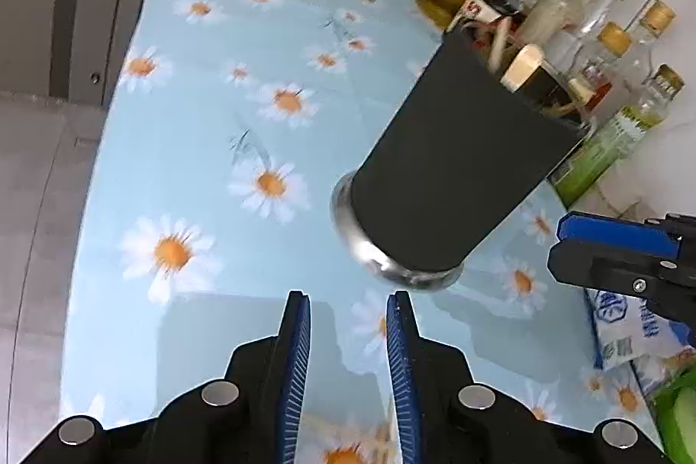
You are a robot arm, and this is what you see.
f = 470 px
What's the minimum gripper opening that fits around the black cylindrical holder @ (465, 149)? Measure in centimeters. ~9.8 cm.
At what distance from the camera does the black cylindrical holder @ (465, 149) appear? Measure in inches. ~10.3 in.
